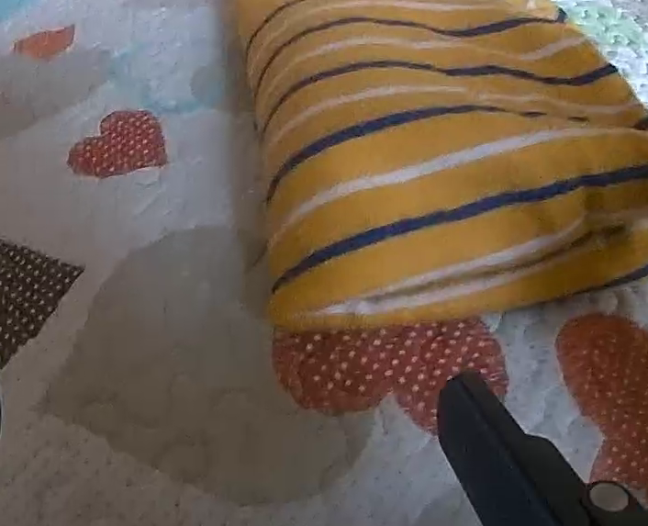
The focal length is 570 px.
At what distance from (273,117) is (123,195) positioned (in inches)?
3.45

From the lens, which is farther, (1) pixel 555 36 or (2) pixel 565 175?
(1) pixel 555 36

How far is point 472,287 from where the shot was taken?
0.220m

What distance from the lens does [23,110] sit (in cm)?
32.3

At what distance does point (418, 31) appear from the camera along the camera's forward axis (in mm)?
265

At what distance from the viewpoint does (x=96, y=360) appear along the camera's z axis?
20.5cm

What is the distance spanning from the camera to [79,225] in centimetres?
25.7

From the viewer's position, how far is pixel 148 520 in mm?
166

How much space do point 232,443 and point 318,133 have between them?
12.2 cm

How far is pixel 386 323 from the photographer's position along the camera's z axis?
21.6cm

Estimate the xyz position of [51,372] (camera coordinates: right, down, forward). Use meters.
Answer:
(-0.105, 0.045, 0.199)

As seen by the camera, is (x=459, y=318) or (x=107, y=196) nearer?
(x=459, y=318)

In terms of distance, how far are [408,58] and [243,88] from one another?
0.128 meters

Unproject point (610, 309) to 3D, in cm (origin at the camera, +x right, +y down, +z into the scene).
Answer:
(13.4, 2.4, 23.8)

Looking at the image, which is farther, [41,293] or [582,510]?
[41,293]

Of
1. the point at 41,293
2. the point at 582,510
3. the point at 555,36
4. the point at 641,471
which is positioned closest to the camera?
the point at 582,510

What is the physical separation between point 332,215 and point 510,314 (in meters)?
0.092

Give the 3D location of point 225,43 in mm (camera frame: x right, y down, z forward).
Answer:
(-67, -157, 377)

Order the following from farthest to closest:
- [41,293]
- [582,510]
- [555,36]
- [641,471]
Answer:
[555,36], [41,293], [641,471], [582,510]

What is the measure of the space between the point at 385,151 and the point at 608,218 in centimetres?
10.2

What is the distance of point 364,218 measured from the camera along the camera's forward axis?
20.3 cm

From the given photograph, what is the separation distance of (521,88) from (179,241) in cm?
17.5

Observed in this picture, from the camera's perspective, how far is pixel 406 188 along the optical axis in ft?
0.674
